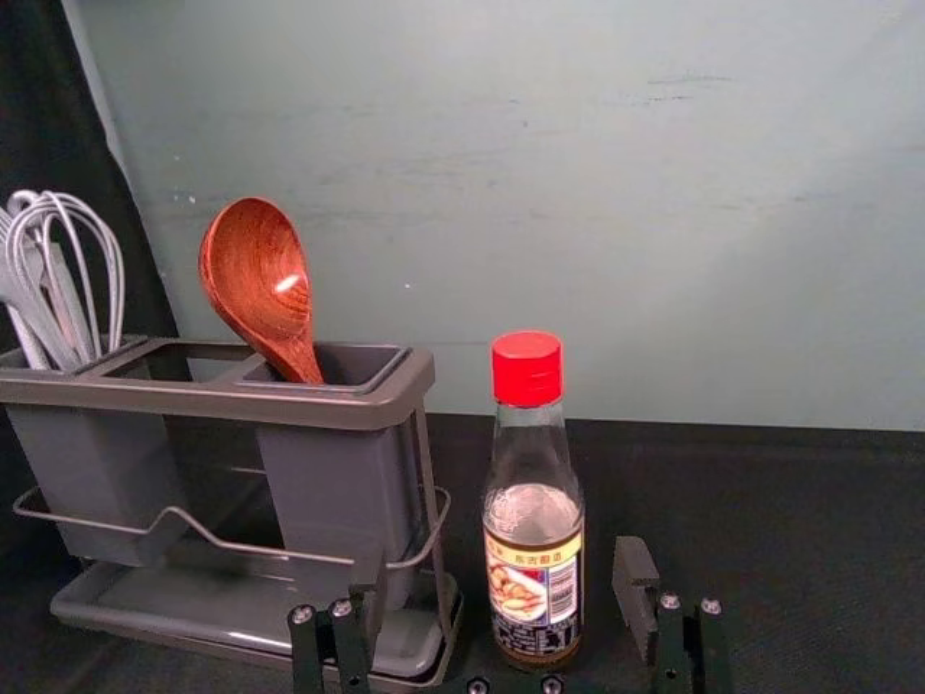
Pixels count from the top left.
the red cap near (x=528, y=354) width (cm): 2.8
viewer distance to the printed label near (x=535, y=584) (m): 0.248
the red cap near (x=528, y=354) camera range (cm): 22.6
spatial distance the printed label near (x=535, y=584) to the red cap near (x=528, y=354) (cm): 10.3
